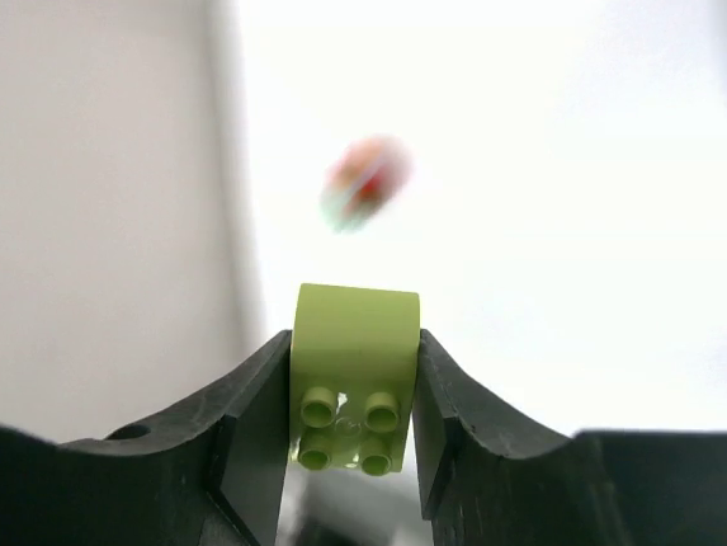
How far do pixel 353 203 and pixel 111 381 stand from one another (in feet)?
1.60

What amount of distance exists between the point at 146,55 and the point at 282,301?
474 mm

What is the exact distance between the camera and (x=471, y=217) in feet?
1.25

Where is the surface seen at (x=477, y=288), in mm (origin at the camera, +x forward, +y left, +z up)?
(382, -88, -12)

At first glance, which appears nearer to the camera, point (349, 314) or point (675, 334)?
point (349, 314)

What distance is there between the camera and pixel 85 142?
74.8 centimetres

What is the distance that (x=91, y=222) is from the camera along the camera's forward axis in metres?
0.74

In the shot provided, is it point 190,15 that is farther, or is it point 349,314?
point 190,15

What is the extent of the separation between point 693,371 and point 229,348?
0.71 meters

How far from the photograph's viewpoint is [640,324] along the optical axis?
28.0 centimetres

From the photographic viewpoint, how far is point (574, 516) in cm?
3.6

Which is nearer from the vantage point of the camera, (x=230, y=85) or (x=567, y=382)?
(x=567, y=382)

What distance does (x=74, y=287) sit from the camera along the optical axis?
0.72 m

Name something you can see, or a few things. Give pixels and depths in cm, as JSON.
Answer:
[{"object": "pale yellow-green brick", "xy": [355, 357], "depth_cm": 12.0}]

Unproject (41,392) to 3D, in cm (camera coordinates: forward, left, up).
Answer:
(69.3, 44.9, -16.7)

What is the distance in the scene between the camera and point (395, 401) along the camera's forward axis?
12.4cm

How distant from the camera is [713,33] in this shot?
0.785ft

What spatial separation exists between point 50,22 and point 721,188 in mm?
873
